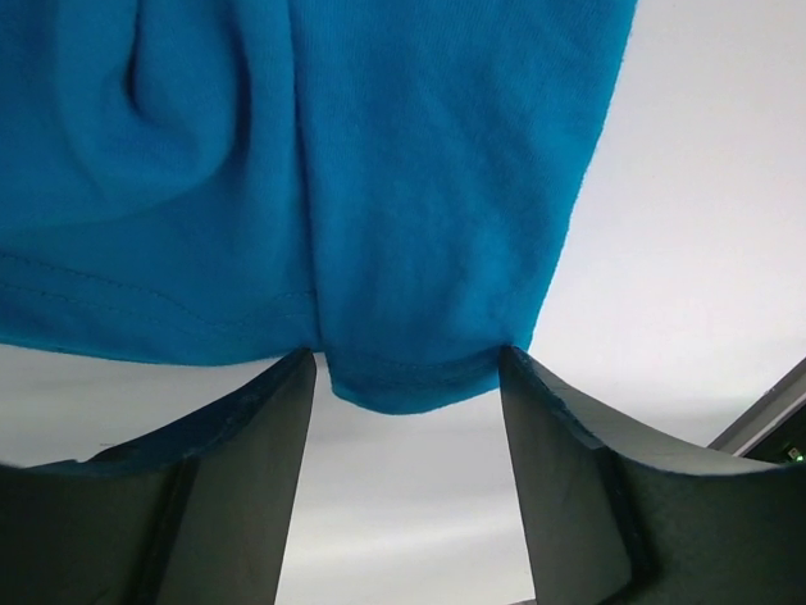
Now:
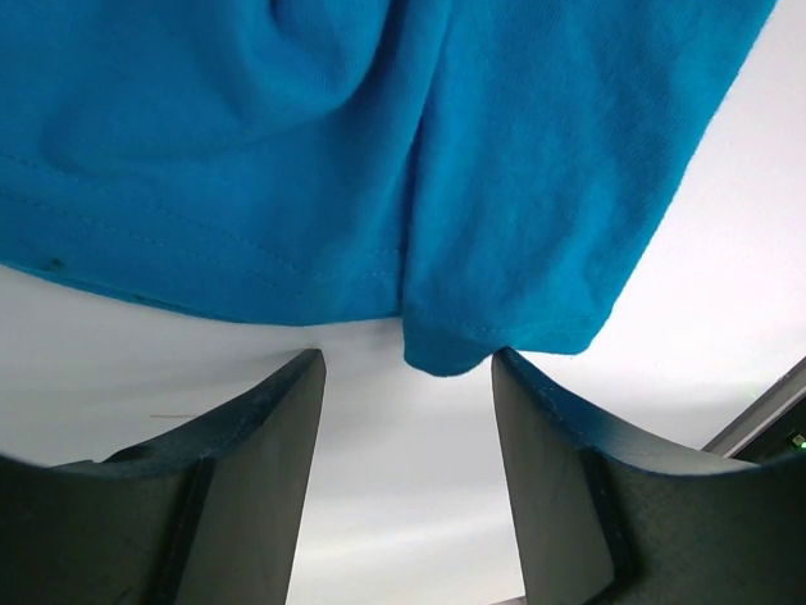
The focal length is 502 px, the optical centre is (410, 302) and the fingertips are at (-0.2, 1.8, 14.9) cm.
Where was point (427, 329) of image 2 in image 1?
[347, 366]
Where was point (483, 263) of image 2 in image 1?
[389, 306]
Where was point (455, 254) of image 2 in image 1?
[362, 297]
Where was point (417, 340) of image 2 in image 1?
[340, 376]
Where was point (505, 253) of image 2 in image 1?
[407, 297]
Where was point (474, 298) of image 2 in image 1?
[386, 337]
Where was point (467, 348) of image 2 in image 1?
[386, 384]
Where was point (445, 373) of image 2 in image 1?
[374, 405]
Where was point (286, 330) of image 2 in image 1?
[207, 368]
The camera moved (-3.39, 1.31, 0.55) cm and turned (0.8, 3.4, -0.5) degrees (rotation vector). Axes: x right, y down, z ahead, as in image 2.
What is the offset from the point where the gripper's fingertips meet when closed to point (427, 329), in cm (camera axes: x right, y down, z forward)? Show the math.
Match in image 1: (347, 366)
Lens distortion: small
With the camera's turn undone = (347, 366) rotated by (-0.8, -3.4, 0.5) degrees = (316, 373)
Parallax in x = 316 − 427 = -111 px
Pixels from centre = 316 − 410 = -94 px
Depth = (focal length × move right − pixels from centre × move ahead) / parallax = (502 × (-3.39) − (-94) × 0.55) / (-111) = (-1701.78 − (-51.7)) / (-111) = -1650.08 / (-111) = 14.9 cm
Right of the camera = (x − centre x) × depth / focal length = (427 − 410) × 14.9 / 502 = 0.5 cm
Down from the camera = (y − centre y) × depth / focal length = (329 − 302) × 14.9 / 502 = 0.8 cm
Offset = (right, down, depth) − fingertips = (0.5, 0.8, 14.9) − (-0.2, 1.8, 14.9) = (0.7, -1.0, 0.0) cm
Between the fingers? maybe
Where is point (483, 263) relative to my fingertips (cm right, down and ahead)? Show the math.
Match in image 1: (389, 306)
Lens distortion: small
With the camera's turn undone = (389, 306) rotated by (-0.8, -3.4, 0.5) degrees = (359, 313)
Parallax in x = 359 − 483 = -124 px
Pixels from centre = 359 − 410 = -51 px
Depth = (focal length × move right − pixels from centre × move ahead) / parallax = (502 × (-3.39) − (-51) × 0.55) / (-124) = (-1701.78 − (-28.05)) / (-124) = -1673.73 / (-124) = 13.5 cm
Right of the camera = (x − centre x) × depth / focal length = (483 − 410) × 13.5 / 502 = 2.0 cm
Down from the camera = (y − centre y) × depth / focal length = (263 − 302) × 13.5 / 502 = -1.0 cm
Offset = (right, down, depth) − fingertips = (2.0, -1.0, 13.5) − (-0.2, 1.8, 14.9) = (2.2, -2.8, -1.4) cm
Between the fingers? no
